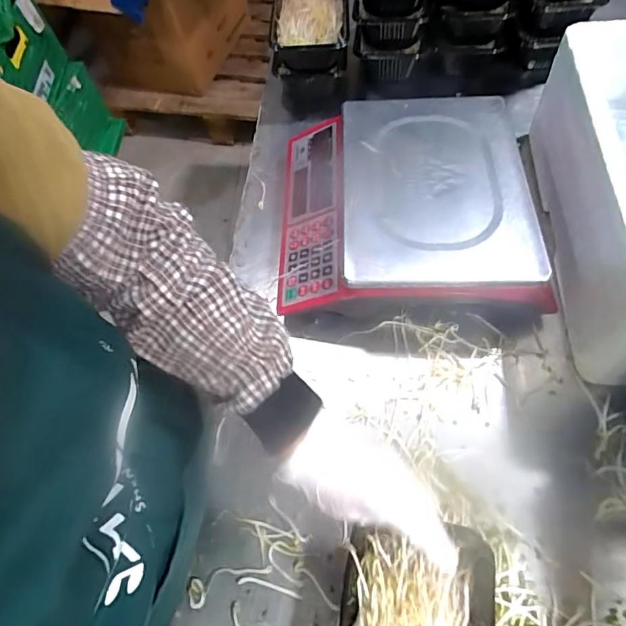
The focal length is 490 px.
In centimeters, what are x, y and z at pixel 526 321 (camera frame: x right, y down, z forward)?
(25.8, 0.5, 59.7)

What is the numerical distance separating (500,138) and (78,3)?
141.9cm

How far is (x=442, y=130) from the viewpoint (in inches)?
24.30

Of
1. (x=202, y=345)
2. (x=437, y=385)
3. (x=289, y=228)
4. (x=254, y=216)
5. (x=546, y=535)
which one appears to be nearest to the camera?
(x=202, y=345)

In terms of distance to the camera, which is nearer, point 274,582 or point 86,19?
point 274,582

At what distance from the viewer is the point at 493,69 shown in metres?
0.781

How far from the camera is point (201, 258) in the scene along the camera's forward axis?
379 millimetres

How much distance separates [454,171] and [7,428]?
532mm

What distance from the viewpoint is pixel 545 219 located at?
0.689 meters

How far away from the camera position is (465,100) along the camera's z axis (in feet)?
2.114

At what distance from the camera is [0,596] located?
189mm

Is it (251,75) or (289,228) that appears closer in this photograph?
(289,228)

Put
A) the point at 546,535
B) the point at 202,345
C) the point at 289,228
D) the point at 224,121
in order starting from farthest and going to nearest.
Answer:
the point at 224,121, the point at 289,228, the point at 546,535, the point at 202,345

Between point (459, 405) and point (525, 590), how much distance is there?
17.5 centimetres

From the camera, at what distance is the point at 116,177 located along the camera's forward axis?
32.6 centimetres

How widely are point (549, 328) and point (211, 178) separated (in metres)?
1.615

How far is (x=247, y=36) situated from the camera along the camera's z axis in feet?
6.309

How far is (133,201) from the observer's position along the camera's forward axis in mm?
333

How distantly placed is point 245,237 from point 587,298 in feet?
1.453

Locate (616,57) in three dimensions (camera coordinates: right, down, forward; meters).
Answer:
(0.393, -0.335, 0.598)

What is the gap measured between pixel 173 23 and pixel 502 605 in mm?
1759

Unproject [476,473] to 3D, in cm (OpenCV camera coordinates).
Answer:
(17.1, 16.3, 53.5)

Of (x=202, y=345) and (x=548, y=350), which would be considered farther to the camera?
(x=548, y=350)
